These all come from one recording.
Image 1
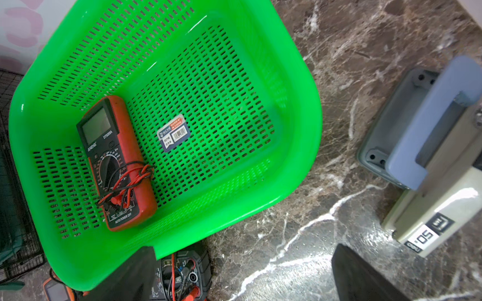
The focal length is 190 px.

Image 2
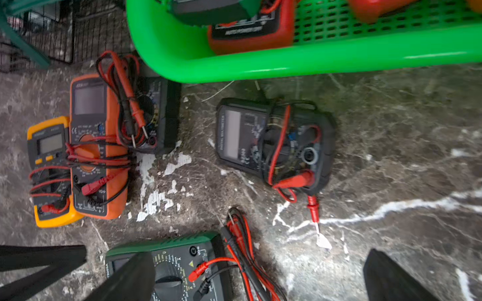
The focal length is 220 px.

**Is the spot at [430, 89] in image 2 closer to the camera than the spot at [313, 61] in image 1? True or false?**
true

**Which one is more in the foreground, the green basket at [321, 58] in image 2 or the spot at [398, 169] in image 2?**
green basket at [321, 58] in image 2

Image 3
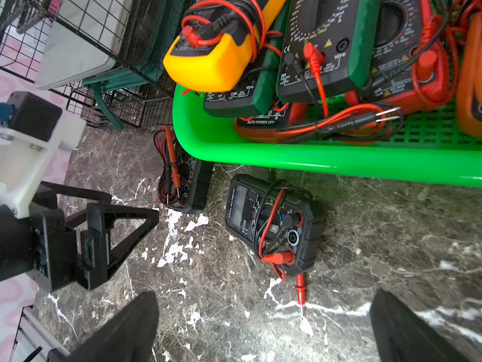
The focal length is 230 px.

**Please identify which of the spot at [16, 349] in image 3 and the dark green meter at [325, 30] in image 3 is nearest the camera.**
dark green meter at [325, 30] in image 3

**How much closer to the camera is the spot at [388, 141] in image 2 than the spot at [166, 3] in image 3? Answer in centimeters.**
9.0

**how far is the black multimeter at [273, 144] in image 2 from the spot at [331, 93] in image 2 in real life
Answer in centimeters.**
7.8

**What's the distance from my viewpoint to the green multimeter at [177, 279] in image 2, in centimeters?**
26.5

